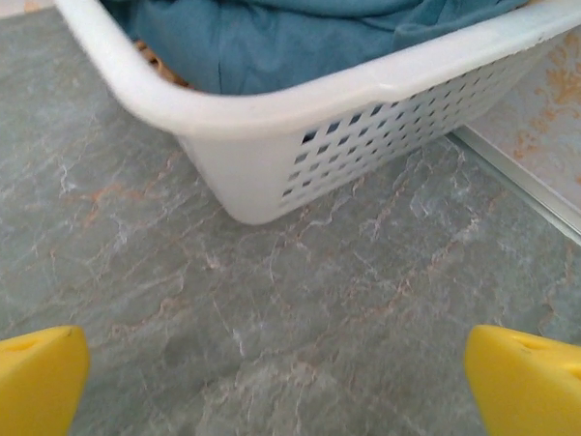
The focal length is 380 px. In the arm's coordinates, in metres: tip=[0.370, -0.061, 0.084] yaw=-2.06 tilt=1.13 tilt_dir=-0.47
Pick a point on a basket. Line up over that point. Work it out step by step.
Basket: at (252, 99)
Going straight down, the gripper lands at: (282, 403)
Error right in the image ≈ -0.005 m
Error up in the image ≈ 0.050 m
Image right, in the arm's axes = (cos(yaw), sin(yaw)) = (cos(-2.06), sin(-2.06)) = (-0.470, -0.883)
Image up, in the arm's axes = (-sin(yaw), cos(yaw)) = (0.883, -0.470)
Move = error right * image right + error up * image up = -0.005 * (-0.470, -0.883) + 0.050 * (0.883, -0.470) = (0.046, -0.019) m
New position = tip + move = (0.370, -0.061) + (0.046, -0.019) = (0.416, -0.080) m
Length of the move = sqrt(0.046^2 + (-0.019)^2) = 0.050 m
Lined up to begin with (within 0.02 m)? 0.050 >= 0.02, so no
